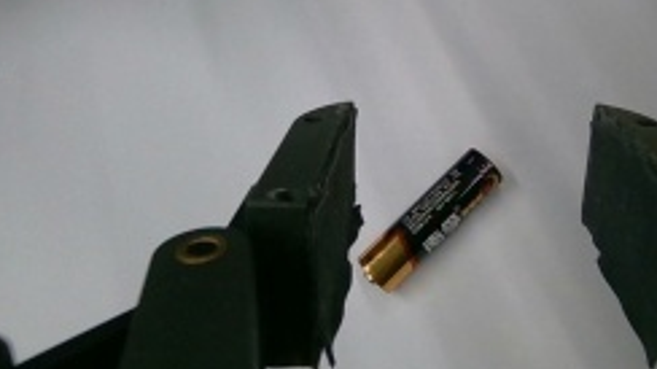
Input: What is the distance between the camera and the battery at pixel (440, 208) in inches? No need to be exact.
Output: 7
Input: Actual length of the battery at pixel (440, 208), please. (in inches) No need to be exact.
Output: 2
